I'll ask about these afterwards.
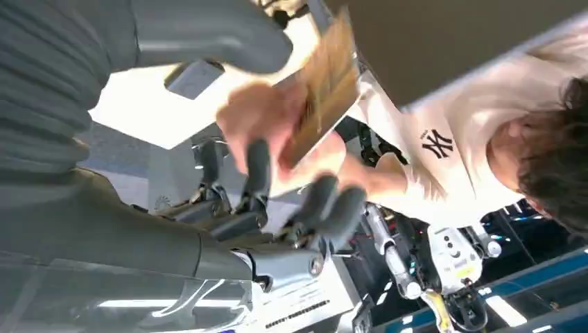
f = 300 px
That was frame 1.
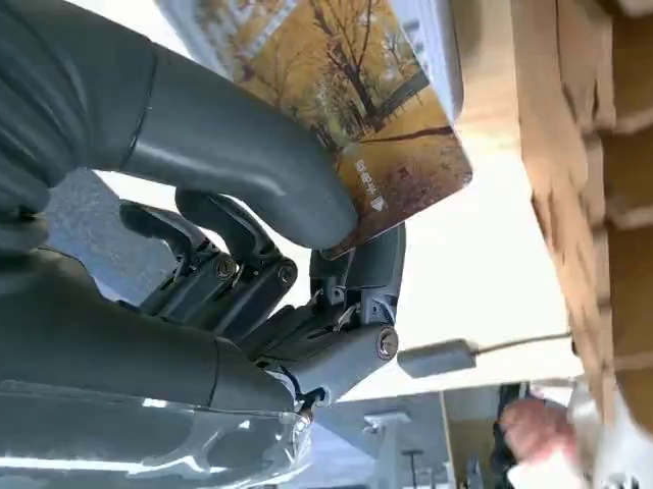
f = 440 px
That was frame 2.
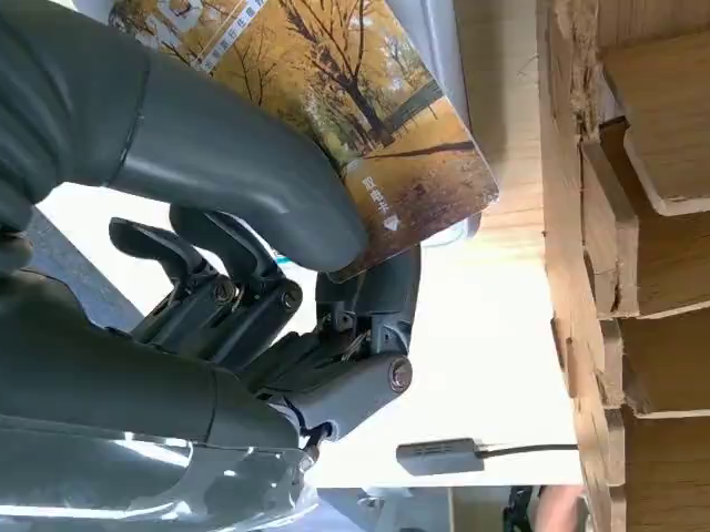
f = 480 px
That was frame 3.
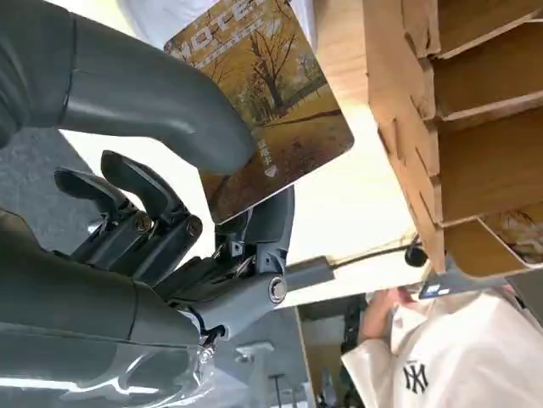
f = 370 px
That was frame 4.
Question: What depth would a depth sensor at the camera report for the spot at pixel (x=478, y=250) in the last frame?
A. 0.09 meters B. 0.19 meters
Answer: B

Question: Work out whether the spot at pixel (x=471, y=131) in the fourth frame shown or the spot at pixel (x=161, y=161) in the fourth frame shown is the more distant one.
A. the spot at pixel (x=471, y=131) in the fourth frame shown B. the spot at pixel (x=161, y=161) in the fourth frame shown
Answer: B

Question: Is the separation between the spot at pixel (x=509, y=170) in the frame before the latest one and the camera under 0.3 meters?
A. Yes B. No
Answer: A

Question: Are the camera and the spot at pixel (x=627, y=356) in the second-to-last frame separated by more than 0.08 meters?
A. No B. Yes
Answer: B

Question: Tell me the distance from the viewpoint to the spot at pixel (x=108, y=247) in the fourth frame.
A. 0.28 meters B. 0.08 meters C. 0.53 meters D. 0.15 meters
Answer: D

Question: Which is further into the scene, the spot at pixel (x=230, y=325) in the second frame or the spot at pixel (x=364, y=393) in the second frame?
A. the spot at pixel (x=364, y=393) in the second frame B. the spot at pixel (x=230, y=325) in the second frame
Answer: A

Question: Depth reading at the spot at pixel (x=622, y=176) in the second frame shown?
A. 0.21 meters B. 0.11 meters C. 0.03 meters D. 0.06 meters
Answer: B

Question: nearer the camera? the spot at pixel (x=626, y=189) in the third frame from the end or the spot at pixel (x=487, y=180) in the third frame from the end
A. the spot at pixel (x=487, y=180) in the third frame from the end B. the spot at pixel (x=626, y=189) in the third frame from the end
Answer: B

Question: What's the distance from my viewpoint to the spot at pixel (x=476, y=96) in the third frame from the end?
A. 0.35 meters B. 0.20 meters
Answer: B

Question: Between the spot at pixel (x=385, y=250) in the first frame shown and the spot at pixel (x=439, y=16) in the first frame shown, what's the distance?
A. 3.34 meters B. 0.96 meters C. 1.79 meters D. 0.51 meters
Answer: C

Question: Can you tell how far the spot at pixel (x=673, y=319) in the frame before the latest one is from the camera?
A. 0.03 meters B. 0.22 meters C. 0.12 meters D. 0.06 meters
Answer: C

